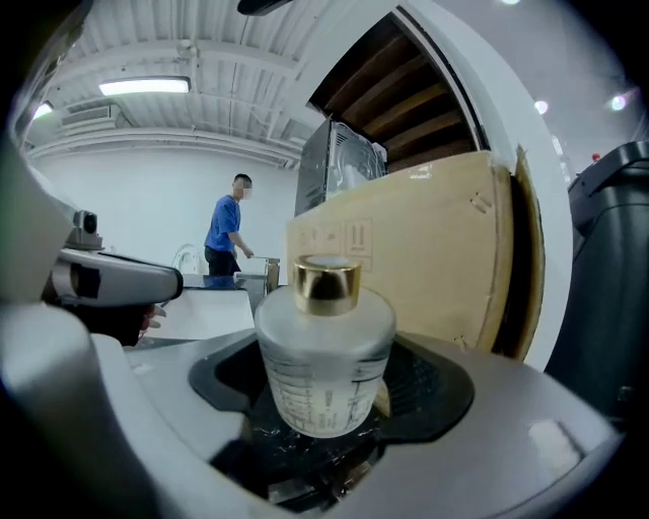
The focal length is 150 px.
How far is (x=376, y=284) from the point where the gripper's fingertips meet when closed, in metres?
0.100

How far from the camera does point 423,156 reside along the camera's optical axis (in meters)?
1.285

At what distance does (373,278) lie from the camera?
0.182m

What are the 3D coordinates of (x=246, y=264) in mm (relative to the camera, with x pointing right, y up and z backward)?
(-1265, -140, -2248)

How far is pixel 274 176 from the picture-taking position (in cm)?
241.1

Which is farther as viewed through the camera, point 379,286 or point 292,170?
point 292,170

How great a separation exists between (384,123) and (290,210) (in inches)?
76.40

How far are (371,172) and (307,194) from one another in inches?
18.71

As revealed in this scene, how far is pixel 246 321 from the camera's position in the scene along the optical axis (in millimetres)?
396

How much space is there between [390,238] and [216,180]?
2748 millimetres

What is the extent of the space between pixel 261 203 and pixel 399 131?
2.162 metres

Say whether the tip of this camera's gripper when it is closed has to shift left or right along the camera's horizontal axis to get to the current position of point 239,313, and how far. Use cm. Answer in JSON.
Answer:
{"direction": "left", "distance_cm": 28.0}

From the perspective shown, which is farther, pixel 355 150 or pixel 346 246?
pixel 355 150

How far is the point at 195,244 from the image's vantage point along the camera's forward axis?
1.824 m

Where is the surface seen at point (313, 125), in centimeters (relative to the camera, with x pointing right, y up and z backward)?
(-16.8, 162.0, -156.9)

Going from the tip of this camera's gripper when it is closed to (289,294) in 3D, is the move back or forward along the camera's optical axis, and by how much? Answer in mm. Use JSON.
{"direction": "back", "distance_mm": 33}

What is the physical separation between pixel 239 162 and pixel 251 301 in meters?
2.557

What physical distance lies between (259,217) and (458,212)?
8.512ft

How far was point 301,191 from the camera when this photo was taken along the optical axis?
1.110m

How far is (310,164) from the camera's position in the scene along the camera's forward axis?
1.004m

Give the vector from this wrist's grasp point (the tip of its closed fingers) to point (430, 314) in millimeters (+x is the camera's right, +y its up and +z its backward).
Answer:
(106, -4, -19)

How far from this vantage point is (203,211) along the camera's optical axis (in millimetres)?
1865

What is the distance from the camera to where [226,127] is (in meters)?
1.693

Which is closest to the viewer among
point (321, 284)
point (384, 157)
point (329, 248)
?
point (321, 284)

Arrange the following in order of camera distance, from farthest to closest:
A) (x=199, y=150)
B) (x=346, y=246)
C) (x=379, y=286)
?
(x=199, y=150) > (x=346, y=246) > (x=379, y=286)

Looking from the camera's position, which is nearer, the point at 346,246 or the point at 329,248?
the point at 346,246

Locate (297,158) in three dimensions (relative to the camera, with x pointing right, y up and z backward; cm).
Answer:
(-47.4, 154.4, -219.1)
